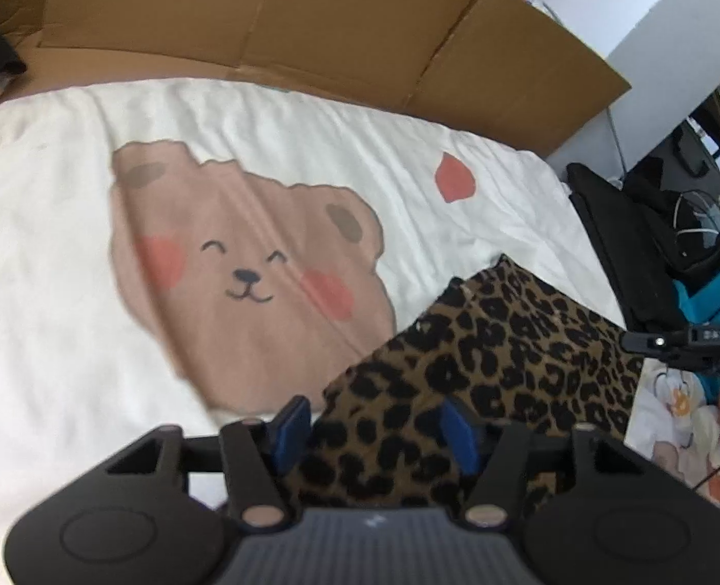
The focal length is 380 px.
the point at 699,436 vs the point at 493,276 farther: the point at 699,436
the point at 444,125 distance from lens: 48.9 centimeters
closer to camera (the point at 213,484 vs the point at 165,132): the point at 213,484
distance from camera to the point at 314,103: 36.6 centimeters
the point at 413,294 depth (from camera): 27.9 centimeters
